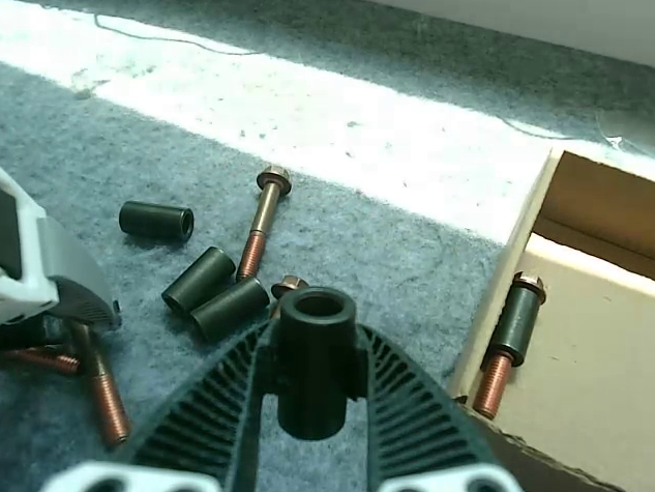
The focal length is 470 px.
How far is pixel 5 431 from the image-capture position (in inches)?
7.75

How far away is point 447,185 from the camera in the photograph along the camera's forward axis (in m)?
0.29

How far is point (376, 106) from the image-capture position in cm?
34.0

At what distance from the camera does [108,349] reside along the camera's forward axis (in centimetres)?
22.0

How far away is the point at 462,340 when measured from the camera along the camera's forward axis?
22.8 centimetres

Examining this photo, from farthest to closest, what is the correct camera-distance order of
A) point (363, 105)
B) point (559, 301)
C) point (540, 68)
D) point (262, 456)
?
point (540, 68) > point (363, 105) > point (559, 301) > point (262, 456)

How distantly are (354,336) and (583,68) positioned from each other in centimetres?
36.8

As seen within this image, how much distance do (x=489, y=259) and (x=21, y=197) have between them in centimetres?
21.8

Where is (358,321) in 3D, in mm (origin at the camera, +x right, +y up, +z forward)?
(15, -38, 231)

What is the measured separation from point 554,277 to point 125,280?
0.740 feet

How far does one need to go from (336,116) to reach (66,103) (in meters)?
0.19

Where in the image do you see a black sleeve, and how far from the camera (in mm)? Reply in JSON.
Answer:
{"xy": [316, 359], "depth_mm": 115}

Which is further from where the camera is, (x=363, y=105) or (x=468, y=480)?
(x=363, y=105)

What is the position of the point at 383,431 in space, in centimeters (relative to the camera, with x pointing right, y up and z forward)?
(1.0, -3.4, 8.6)

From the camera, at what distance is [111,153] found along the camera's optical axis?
0.30m

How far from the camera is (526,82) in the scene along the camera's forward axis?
1.193 ft

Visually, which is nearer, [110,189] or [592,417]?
[592,417]

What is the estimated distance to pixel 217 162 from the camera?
11.73 inches
